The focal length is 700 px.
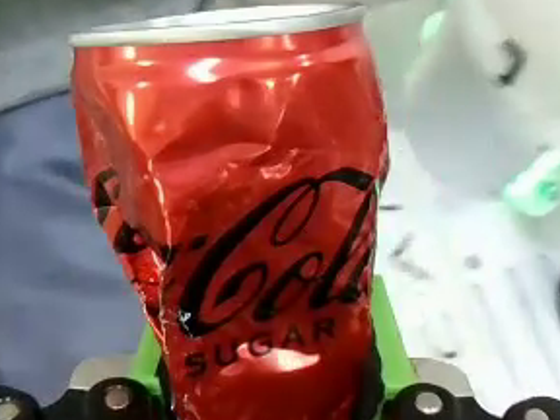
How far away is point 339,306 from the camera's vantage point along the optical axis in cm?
11.5

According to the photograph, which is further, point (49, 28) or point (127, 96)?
point (49, 28)

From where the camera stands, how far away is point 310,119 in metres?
0.100

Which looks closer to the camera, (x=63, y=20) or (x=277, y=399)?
(x=277, y=399)

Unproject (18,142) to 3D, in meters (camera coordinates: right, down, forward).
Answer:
(-0.157, -0.040, 0.399)

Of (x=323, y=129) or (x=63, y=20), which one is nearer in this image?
(x=323, y=129)

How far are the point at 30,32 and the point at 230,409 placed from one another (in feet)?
1.109

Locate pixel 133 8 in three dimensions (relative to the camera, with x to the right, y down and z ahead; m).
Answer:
(-0.088, -0.121, 0.403)

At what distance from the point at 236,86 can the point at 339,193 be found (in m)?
0.023

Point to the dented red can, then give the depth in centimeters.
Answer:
[236, 201], 10.0 centimeters

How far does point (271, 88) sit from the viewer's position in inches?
3.83

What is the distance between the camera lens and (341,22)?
10.4 centimetres

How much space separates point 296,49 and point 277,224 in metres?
0.026

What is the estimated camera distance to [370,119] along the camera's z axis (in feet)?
0.350

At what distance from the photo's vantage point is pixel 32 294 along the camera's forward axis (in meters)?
0.367

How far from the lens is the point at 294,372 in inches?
4.61

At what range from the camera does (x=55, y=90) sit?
1.346 ft
